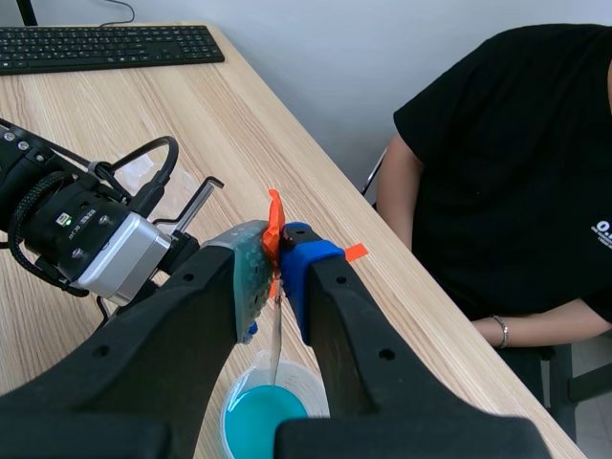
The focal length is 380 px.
Of pixel (589, 135) and pixel (99, 54), the more distant from the viewpoint is pixel (99, 54).
Between pixel (225, 241) and pixel (595, 413), the more distant from the lens is pixel (595, 413).
The camera's distance to pixel (132, 183) comes out to 49.2cm.
A string stretched from pixel (99, 54) to pixel (589, 135) would measure 80.3cm.
Measured from the camera, the farther of pixel (386, 201) and pixel (120, 360) is pixel (386, 201).
The vector from pixel (132, 183) to pixel (386, 201) has a length of 45.7cm.
